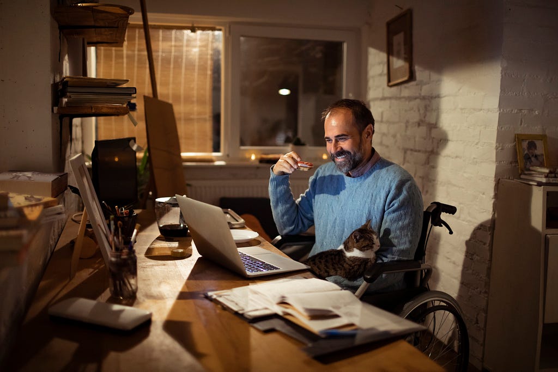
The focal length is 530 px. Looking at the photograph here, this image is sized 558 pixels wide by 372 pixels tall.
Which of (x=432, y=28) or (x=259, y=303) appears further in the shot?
(x=432, y=28)

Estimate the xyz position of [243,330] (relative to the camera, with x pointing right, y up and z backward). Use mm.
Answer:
(-75, -309, -1139)

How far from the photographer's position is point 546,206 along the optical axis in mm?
2539

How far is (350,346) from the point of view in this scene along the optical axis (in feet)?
3.37

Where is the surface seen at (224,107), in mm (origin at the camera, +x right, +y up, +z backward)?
(-425, 615, -4176)

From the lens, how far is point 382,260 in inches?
76.4

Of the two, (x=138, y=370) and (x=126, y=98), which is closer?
(x=138, y=370)

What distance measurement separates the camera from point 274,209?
2406mm

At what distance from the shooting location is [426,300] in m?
1.80

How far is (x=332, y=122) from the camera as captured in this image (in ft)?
7.38

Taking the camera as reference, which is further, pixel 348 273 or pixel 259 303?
pixel 348 273

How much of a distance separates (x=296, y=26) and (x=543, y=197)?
2.48 m

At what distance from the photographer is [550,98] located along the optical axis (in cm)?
259

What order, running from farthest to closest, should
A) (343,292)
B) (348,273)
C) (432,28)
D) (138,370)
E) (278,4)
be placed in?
(278,4) > (432,28) > (348,273) > (343,292) > (138,370)

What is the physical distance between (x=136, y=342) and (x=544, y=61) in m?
2.36

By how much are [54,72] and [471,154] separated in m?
2.04

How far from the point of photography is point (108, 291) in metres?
1.39

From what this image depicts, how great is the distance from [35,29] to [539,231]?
2.24 meters

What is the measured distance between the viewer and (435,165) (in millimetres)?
3148

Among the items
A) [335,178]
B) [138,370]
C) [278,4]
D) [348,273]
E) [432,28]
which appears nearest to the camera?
[138,370]

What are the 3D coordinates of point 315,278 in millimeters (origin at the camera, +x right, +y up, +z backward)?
(106, -264, -1528)

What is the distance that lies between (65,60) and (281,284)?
1.85 m

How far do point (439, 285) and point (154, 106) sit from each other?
6.89 ft
